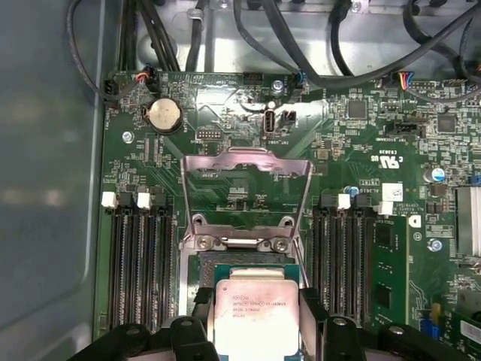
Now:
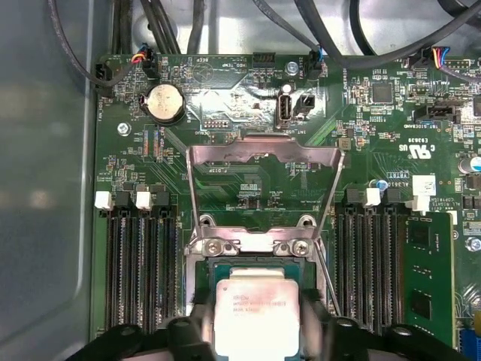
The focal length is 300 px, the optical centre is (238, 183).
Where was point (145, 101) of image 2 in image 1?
[147, 113]
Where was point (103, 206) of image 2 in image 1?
[108, 205]
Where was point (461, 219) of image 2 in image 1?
[424, 222]
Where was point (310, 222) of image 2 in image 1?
[290, 222]
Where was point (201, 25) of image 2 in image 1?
[198, 45]
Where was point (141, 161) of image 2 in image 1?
[142, 165]
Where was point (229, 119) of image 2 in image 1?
[221, 130]
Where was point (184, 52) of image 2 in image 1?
[183, 68]
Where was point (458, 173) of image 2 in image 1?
[423, 182]
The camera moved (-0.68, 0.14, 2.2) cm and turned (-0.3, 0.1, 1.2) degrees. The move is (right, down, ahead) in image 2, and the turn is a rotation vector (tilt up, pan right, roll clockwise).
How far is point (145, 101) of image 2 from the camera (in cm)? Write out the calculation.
Same point in image 1: (147, 113)
Lens distortion: small
Without the rotation = (147, 113) rotated by (0.3, -0.1, -1.2) degrees = (145, 113)
Shift in y = 113 − 101 = 12 px
Pixels from centre = 113 − 183 = -70 px
Depth = (focal length × move down − pixels from centre × move ahead) / shift = (300 × 0.14 − (-70) × 2.2) / 12 = (42 − (-154)) / 12 = 196 / 12 = 16.3 cm
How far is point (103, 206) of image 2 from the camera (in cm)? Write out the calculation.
Same point in image 1: (108, 205)
Lens distortion: small
Without the rotation = (108, 205) rotated by (0.3, -0.1, -1.2) degrees = (108, 206)
Shift in x = 108 − 103 = 5 px, too small to triangulate
Depth ≈ 14.7 cm
